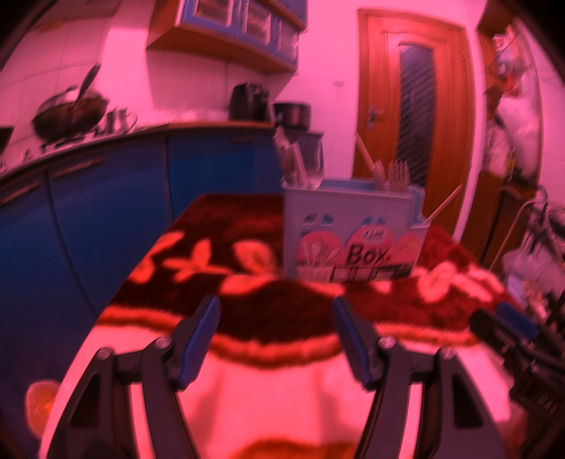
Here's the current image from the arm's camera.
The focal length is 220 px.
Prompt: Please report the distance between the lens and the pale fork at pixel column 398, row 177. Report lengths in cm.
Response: 22.0 cm.

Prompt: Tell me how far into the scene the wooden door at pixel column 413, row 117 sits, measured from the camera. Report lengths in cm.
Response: The depth is 108.4 cm.

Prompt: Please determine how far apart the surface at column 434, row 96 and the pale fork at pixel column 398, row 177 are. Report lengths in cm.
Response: Approximately 146.6 cm.

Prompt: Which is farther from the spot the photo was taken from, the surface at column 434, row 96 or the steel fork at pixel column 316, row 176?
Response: The surface at column 434, row 96 is more distant.

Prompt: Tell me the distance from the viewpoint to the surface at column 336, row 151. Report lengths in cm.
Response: The camera is 148.1 cm from the surface at column 336, row 151.

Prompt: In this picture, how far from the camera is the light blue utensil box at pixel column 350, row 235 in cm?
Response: 22.4 cm from the camera.

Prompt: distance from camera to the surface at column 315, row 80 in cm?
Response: It's roughly 130.5 cm from the lens.

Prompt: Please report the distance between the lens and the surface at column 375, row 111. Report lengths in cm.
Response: Maybe 120.7 cm.

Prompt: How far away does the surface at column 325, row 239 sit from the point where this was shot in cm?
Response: Around 22.6 cm.

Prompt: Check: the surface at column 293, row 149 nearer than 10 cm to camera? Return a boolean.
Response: False

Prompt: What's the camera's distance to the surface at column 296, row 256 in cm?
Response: Estimated at 24.0 cm.

